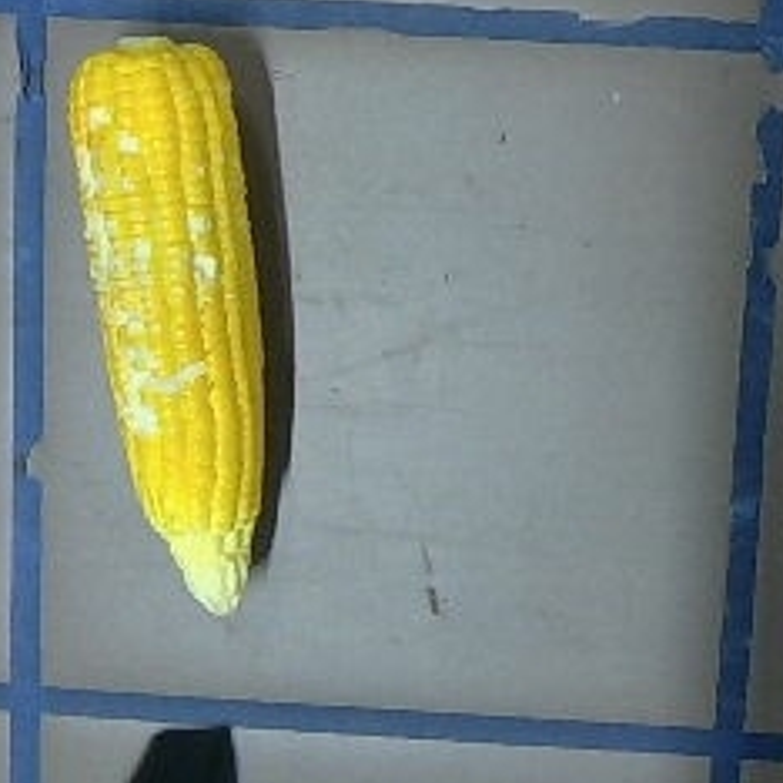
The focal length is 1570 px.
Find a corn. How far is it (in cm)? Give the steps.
Position in the image: (155, 145)
Opposite edges: (140, 42), (223, 611)
Apparent size = √((223 - 140)² + (611 - 42)²) = 575 px
Physical size ≈ 18.0 cm
Depth = focal length · physical size / apparent size = 1570 · 18.0 / 575 = 49.1 cm
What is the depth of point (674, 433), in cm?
50.7
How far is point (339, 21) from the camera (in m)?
0.490
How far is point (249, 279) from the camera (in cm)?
47.9
